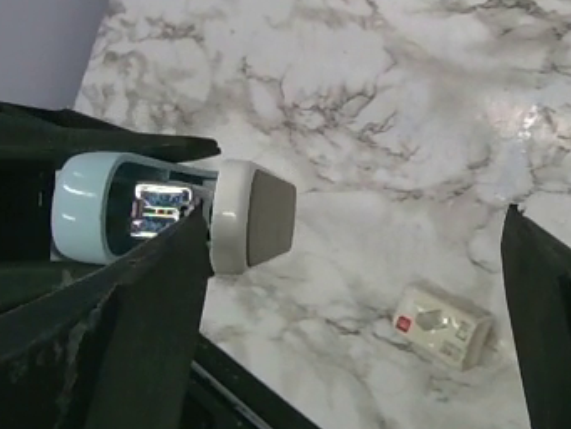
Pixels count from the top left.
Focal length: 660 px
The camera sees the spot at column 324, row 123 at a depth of 0.48m.
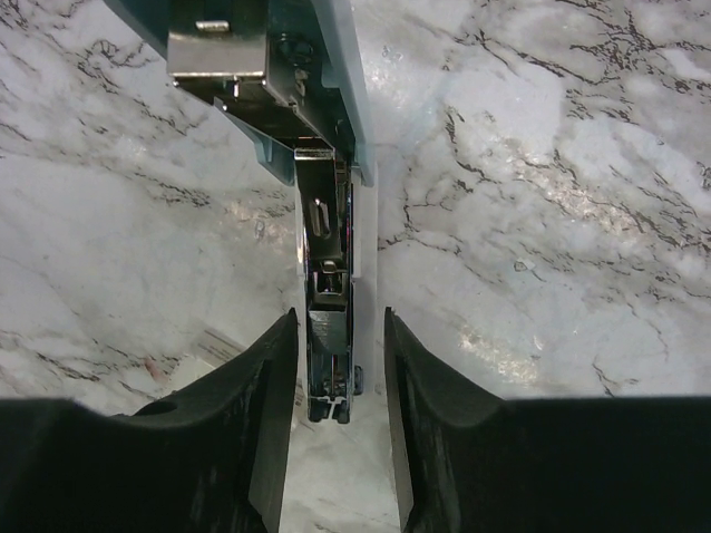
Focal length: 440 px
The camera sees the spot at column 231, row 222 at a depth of 0.17m.
